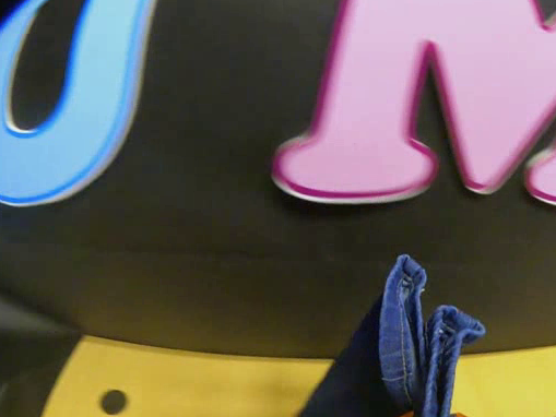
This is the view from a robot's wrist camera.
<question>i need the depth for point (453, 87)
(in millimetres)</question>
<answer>Approx. 222 mm</answer>
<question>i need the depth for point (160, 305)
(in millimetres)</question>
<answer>Approx. 386 mm</answer>
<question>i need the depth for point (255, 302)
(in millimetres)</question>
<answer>Approx. 359 mm</answer>
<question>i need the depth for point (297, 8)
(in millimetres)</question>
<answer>Approx. 215 mm</answer>
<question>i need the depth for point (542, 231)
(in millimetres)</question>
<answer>Approx. 269 mm</answer>
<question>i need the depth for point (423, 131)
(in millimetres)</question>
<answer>Approx. 243 mm</answer>
